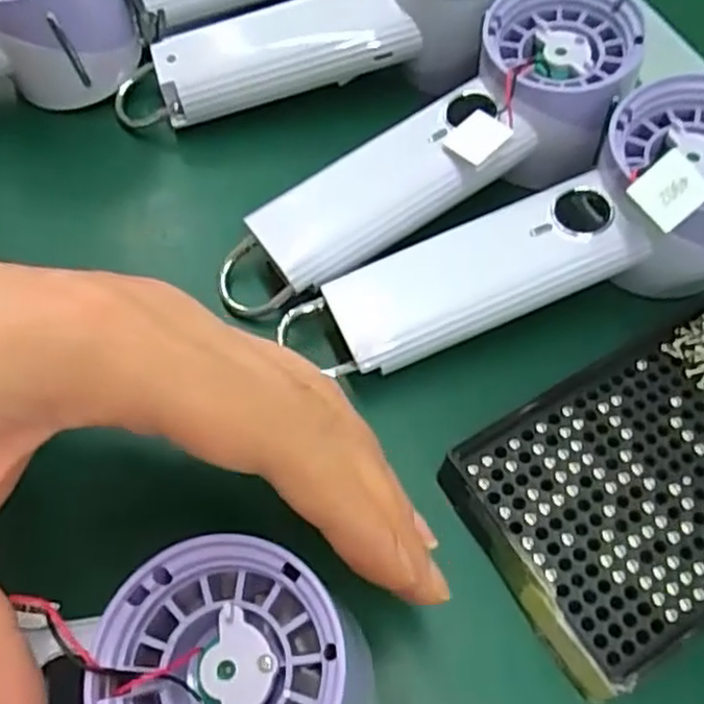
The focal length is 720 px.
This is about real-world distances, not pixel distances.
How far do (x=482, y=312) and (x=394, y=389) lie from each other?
0.04 meters

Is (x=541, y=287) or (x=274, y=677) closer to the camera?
(x=274, y=677)

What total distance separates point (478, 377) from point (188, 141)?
0.581 feet

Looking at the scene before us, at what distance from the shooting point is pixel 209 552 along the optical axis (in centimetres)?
18.2

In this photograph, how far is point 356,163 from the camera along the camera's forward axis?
289 millimetres

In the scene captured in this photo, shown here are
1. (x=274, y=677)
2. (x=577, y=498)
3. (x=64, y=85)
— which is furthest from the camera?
(x=64, y=85)

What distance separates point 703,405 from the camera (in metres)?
0.26

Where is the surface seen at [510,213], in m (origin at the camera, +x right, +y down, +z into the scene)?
(0.060, -0.052, 0.273)

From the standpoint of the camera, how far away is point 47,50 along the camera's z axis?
1.029 feet

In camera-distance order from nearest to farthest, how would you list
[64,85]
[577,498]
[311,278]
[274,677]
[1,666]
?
1. [1,666]
2. [274,677]
3. [577,498]
4. [311,278]
5. [64,85]

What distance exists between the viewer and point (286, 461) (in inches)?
6.20

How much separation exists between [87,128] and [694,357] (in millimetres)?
287

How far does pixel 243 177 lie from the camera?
34.8 cm

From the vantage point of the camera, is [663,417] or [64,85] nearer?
[663,417]

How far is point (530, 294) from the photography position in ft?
0.85

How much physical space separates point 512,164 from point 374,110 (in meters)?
0.09

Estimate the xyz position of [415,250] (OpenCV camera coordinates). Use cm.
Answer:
(2.4, -3.8, 27.3)

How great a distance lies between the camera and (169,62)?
0.32 metres

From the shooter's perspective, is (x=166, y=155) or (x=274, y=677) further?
(x=166, y=155)

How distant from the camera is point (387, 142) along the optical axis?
293 millimetres

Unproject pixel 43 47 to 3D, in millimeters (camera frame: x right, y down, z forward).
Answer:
(-132, -130, 312)

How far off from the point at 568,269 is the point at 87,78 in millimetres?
229

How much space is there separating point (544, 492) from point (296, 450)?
116 mm
